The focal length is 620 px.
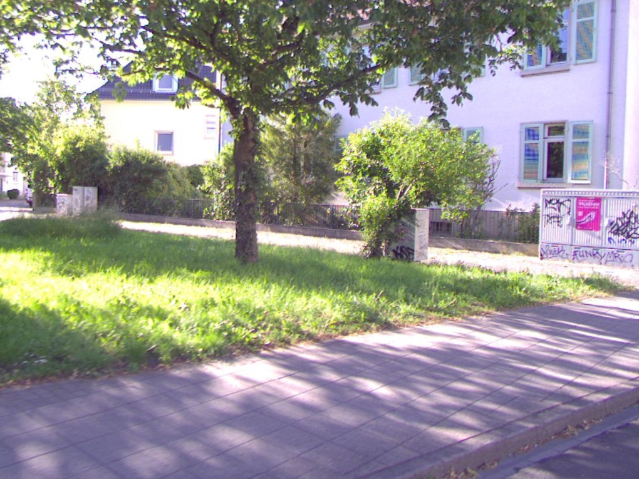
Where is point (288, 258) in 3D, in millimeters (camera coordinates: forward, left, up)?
(11975, 619, -349)

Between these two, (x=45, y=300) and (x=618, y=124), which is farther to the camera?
(x=618, y=124)

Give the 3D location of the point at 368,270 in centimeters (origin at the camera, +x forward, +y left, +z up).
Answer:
(1045, -76, -48)

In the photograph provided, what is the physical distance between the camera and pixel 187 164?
3898 centimetres

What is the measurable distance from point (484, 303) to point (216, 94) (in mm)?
6301

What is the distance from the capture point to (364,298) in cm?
756

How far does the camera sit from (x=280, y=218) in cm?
2218

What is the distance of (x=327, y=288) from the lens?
26.5 feet

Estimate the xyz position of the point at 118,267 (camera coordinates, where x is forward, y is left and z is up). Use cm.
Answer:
(955, 319, -44)

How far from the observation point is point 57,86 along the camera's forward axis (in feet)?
114

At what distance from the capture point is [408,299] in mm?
8057

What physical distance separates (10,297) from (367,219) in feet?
25.8

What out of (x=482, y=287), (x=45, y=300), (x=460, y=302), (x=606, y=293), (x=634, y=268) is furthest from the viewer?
(x=634, y=268)

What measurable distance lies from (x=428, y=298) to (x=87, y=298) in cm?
407

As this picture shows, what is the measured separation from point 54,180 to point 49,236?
1848 cm

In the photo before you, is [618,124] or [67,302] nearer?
[67,302]

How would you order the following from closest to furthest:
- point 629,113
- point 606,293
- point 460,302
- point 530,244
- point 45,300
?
point 45,300 < point 460,302 < point 606,293 < point 530,244 < point 629,113

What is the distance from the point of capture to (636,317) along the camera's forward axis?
829 centimetres

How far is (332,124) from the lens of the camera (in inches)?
925

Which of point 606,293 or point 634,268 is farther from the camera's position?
point 634,268

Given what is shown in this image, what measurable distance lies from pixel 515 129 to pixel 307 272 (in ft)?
41.7

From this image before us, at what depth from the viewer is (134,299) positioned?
670 cm

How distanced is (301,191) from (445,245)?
7.24m
